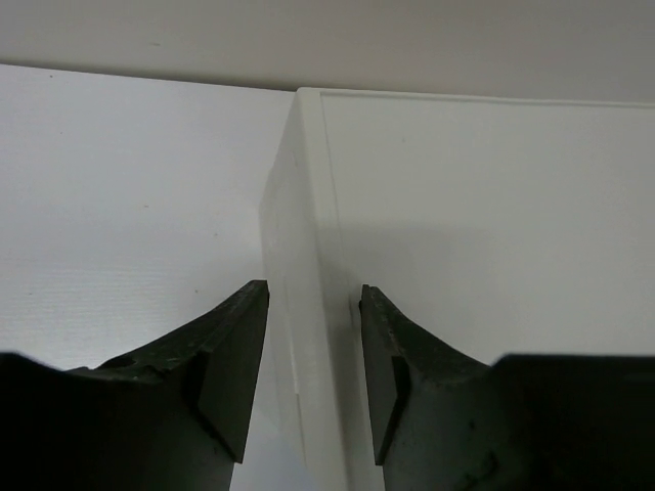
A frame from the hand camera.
How far forward along the gripper's pointing direction does the white drawer box at pixel (460, 224) sit relative to the gripper's fingertips? Measure in mm.
=> 31 millimetres ahead.
Is the white drawer box at pixel (460, 224) to the gripper's left or to its right?
=> For the white drawer box at pixel (460, 224), it's right.
